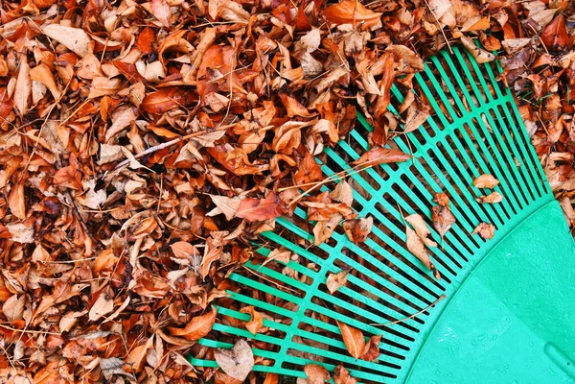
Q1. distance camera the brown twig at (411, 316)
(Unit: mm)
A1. about 1063 millimeters

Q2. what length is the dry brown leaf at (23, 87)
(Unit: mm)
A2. about 74 millimeters

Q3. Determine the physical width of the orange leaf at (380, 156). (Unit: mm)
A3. about 22 millimeters

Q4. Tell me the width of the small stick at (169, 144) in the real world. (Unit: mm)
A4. about 6 millimeters

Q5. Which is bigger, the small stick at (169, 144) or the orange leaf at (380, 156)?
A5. the small stick

